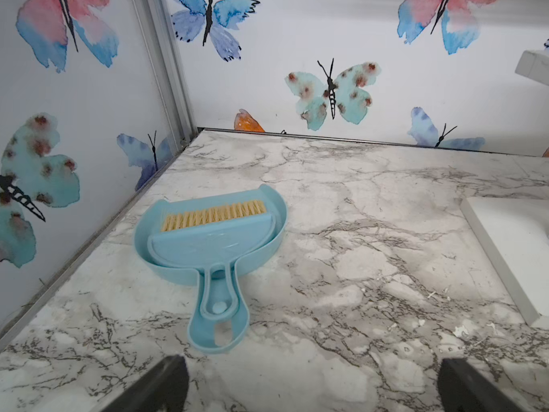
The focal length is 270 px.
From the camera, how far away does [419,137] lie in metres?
0.438

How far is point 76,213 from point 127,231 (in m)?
0.102

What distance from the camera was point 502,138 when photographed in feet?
1.333

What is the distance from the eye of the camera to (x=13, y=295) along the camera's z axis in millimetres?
304

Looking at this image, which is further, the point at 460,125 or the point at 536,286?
the point at 460,125

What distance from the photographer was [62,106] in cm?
34.4

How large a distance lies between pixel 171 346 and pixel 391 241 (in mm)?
217

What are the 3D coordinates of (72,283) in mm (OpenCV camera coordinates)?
(-173, 64, 261)

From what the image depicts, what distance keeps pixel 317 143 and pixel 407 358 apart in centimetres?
33.3

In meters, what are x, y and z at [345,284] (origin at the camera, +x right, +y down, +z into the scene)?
(0.066, 0.067, 0.238)

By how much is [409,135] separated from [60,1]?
1.571ft

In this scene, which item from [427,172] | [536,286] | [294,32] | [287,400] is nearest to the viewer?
[287,400]

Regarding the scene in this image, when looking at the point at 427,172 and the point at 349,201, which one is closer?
the point at 349,201

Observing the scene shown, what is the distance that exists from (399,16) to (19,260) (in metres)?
0.522

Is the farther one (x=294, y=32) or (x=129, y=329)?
(x=294, y=32)

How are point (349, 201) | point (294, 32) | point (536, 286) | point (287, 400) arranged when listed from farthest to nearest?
point (294, 32) → point (349, 201) → point (536, 286) → point (287, 400)

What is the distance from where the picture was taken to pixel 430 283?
0.229 metres

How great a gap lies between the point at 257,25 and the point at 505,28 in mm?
346

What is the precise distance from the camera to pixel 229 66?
45.0cm

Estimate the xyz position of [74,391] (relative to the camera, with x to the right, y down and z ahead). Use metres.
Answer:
(-0.130, 0.115, 0.195)

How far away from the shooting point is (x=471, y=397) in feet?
0.222

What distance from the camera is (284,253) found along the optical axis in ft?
0.893

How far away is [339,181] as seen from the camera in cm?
36.1
